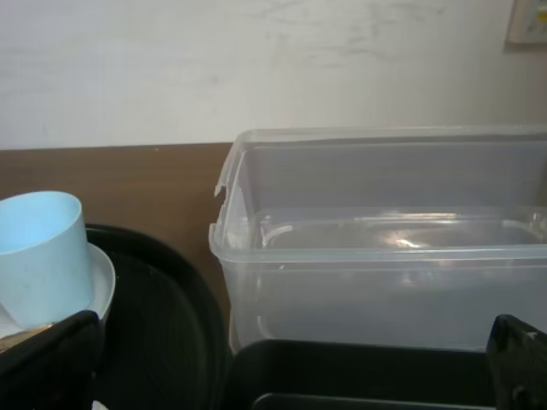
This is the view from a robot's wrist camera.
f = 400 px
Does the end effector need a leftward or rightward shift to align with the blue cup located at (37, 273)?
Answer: Left, judging by the image.
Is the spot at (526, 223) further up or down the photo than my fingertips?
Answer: In the photo, the spot at (526, 223) appears further up.
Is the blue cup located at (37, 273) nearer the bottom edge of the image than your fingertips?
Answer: No.
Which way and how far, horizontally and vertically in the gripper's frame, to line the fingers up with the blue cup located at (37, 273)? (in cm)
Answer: Move the gripper 16.7 centimetres left and 8.8 centimetres down.
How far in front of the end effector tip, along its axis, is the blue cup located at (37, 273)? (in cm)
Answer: I'd say 13.9 centimetres.
